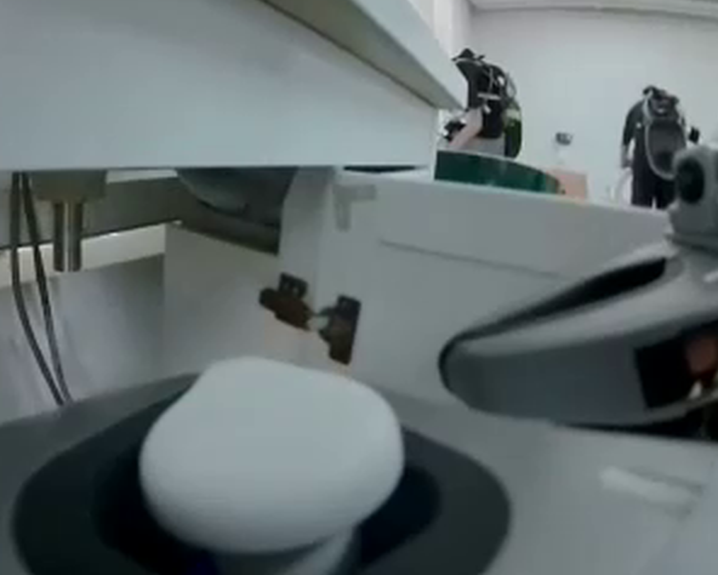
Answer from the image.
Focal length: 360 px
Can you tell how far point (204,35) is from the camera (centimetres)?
The camera is 12.5 cm from point (204,35).
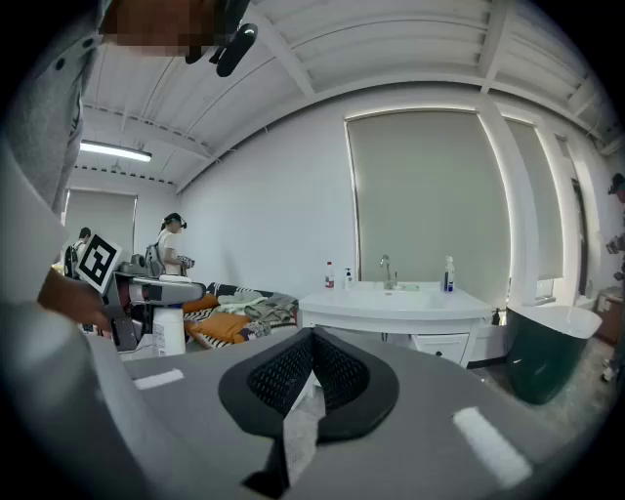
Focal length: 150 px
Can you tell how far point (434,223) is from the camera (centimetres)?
The camera is 105.1 cm from point (434,223).
